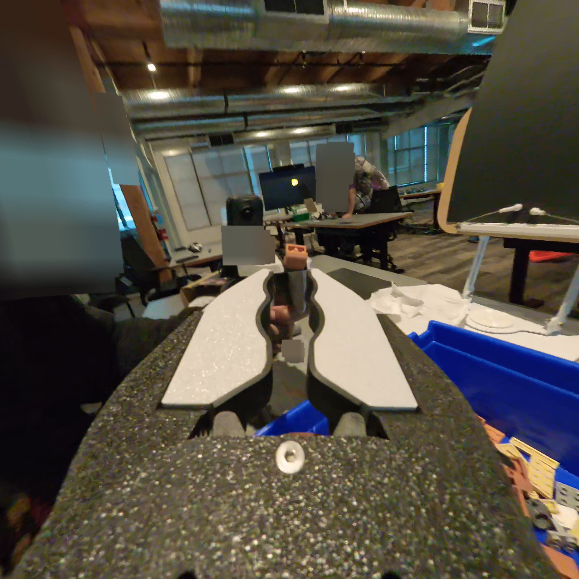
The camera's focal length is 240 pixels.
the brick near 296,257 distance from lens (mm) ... 181
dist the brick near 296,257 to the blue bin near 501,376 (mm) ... 235
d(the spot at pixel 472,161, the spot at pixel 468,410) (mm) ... 559
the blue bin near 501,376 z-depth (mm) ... 236
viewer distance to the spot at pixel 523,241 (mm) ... 1381
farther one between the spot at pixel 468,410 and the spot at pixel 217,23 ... spot at pixel 217,23
